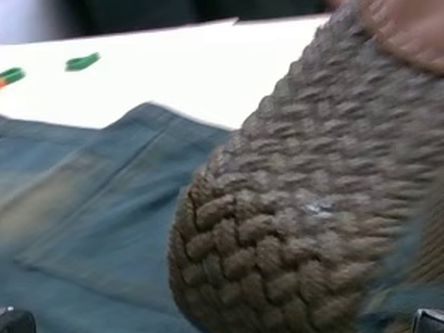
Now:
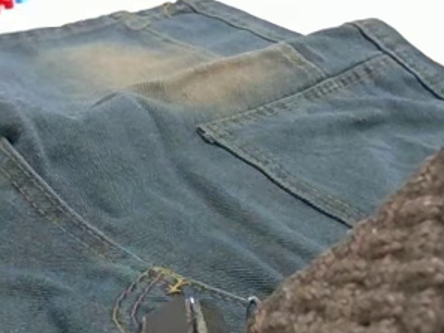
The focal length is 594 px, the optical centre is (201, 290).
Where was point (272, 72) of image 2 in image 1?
[72, 182]
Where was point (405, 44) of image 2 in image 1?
[177, 118]
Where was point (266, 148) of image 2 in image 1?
[79, 258]
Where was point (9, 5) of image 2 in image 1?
out of view
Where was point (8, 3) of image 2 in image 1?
out of view
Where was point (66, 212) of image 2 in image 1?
out of view
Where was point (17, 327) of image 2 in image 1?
out of view
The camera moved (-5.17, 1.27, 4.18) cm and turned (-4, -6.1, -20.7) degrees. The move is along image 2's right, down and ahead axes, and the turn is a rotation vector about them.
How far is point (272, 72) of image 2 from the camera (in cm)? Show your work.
In image 1: (72, 182)
Lens distortion: small
Without the rotation = (72, 182) rotated by (4, 6.1, 20.7) degrees = (188, 113)
Disparity in x = 188 - 272 = -84 px
Pixels from centre = 188 - 201 = -13 px
Depth = (focal length * move right - pixels from centre * move ahead) / disparity = (594 * (-5.17) - (-13) * 4.18) / (-84) = (-3070.98 - (-54.34)) / (-84) = -3016.64 / (-84) = 35.9 cm
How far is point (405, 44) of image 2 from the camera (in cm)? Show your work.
In image 1: (177, 118)
Lens distortion: too large to triangulate
Depth by eye: about 39.5 cm
